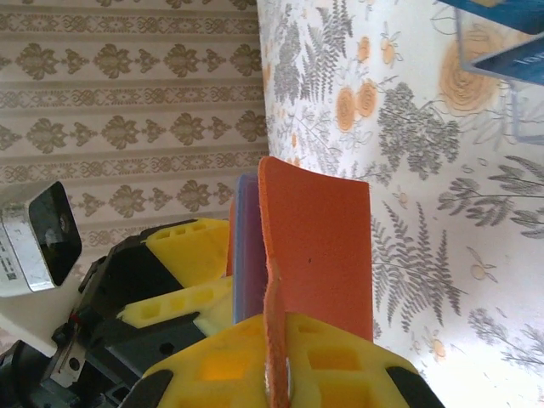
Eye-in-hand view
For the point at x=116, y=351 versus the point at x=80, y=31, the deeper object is the point at x=80, y=31.
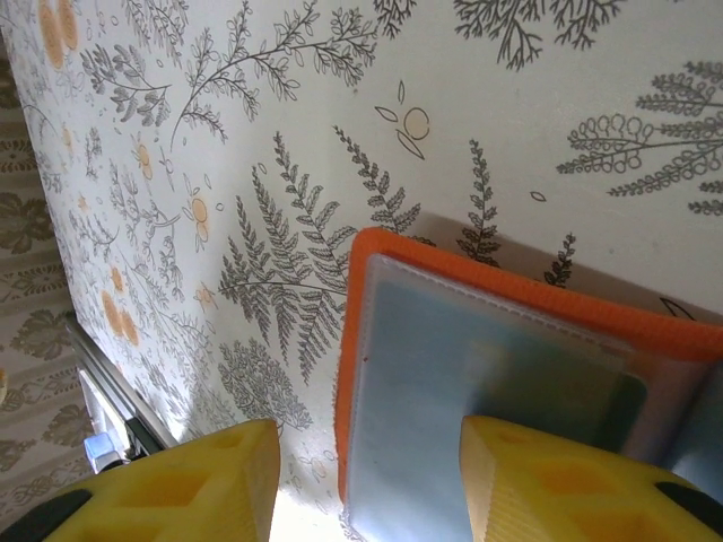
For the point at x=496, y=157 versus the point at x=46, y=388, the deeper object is the point at x=46, y=388.
